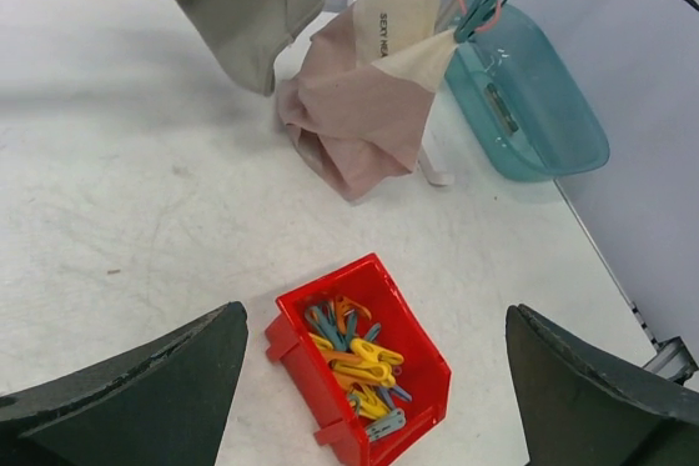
The breadth of the red bin at pixel (365, 281) is about 127 millimetres.
